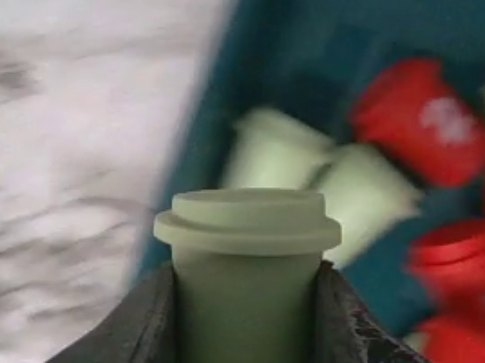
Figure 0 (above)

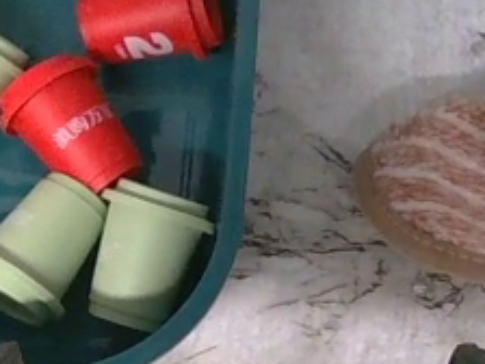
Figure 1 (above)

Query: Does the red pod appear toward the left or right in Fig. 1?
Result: left
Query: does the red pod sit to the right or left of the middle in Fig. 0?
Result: right
